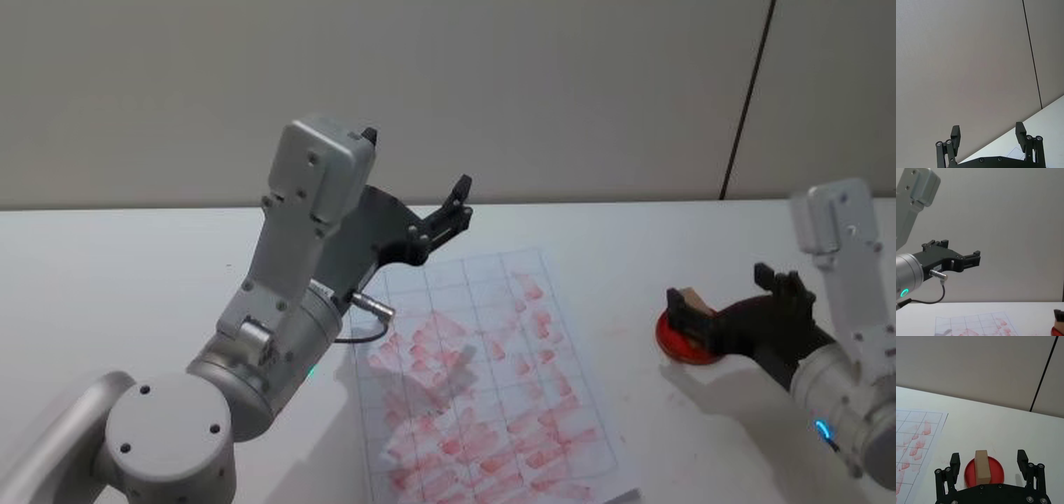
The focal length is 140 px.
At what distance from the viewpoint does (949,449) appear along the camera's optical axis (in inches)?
11.25

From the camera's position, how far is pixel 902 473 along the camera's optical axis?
25.1cm

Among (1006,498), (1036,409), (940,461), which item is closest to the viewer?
(1006,498)

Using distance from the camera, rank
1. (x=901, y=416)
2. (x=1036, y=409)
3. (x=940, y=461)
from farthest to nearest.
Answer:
(x=1036, y=409), (x=901, y=416), (x=940, y=461)

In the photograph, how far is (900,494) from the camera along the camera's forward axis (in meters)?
0.23

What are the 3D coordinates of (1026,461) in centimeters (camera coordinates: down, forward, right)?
(4.9, 16.0, 5.5)

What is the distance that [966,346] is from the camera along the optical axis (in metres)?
0.32

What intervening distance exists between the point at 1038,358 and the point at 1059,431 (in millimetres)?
182

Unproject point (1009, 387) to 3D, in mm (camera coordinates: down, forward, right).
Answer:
(-84, 352, 77)

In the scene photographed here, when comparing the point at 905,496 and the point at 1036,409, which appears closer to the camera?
the point at 905,496

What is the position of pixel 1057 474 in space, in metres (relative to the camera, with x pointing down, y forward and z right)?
(0.106, 0.260, 0.151)

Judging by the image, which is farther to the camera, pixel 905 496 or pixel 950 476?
pixel 905 496

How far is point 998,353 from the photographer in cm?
31.1

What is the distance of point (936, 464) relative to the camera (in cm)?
26.5

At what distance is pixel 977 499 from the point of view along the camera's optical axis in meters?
0.10

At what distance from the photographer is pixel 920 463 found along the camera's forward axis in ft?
0.86

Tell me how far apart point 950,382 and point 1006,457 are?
0.25 m

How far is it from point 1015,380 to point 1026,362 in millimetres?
48

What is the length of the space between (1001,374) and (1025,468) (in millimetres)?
250

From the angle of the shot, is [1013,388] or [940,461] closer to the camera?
[940,461]

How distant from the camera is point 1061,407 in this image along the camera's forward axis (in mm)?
349

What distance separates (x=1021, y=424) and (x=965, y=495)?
0.864ft

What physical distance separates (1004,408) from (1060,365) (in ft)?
0.53
